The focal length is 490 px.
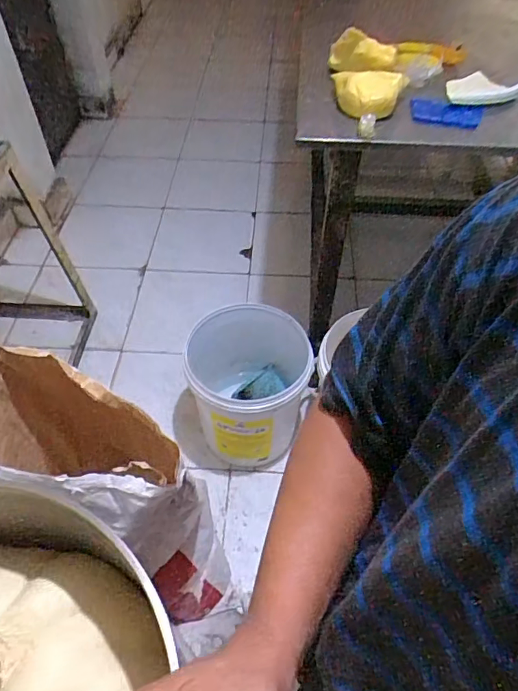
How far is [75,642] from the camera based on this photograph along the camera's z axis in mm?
546

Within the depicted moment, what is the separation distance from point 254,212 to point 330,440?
73.24 inches

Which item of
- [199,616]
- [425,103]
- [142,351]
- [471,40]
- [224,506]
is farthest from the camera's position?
[142,351]

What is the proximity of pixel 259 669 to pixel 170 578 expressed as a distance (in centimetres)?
85.8

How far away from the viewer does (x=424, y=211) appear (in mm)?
1073

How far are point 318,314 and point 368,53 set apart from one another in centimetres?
58.5

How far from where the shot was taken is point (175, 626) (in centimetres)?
111.3

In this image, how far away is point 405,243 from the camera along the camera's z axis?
1.182 meters

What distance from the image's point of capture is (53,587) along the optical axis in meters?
0.585

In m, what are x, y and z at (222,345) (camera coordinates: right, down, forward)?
(-0.104, 0.001, 1.392)

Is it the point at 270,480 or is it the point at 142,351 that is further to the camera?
the point at 142,351

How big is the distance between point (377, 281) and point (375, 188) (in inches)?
10.94

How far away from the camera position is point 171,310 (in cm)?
194.2

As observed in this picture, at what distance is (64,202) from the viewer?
2.208m

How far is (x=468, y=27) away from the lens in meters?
1.047

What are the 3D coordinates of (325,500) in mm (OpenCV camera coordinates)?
(45, 104, 331)

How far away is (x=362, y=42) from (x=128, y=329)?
4.245ft

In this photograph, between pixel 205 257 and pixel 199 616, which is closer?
pixel 199 616

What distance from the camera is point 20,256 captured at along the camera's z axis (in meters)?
2.088

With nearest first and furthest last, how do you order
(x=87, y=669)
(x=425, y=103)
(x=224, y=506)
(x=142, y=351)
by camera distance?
(x=87, y=669)
(x=425, y=103)
(x=224, y=506)
(x=142, y=351)

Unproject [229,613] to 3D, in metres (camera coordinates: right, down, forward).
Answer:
(-0.069, 0.634, 1.162)

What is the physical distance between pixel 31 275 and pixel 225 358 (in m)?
1.090

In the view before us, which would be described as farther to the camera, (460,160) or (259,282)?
(259,282)
